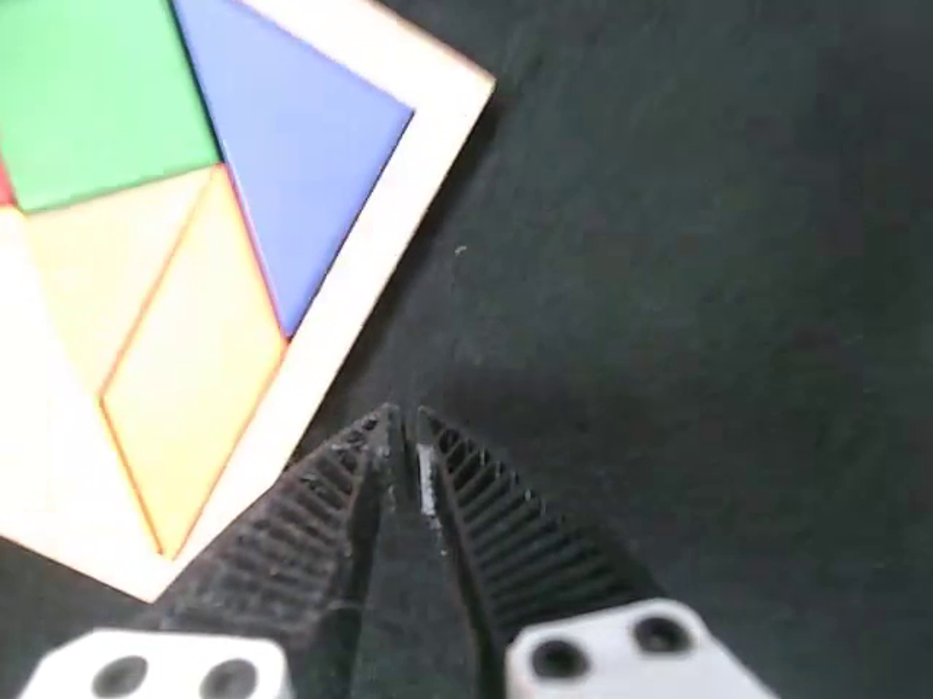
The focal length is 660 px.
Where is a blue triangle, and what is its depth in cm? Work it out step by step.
Position in the image: (293, 131)
Edges: (229, 169), (408, 108)
Size in the image = √((408 − 229)² + (169 − 108)²) = 189 px
Actual size ≈ 3.5 cm
Depth = focal length × actual size ÷ size in the image = 660 × 3.5 ÷ 189 = 12.2 cm
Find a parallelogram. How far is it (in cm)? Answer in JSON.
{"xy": [191, 366], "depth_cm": 13.0}
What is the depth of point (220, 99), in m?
0.122
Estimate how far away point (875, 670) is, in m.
0.153
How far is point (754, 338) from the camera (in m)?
0.139
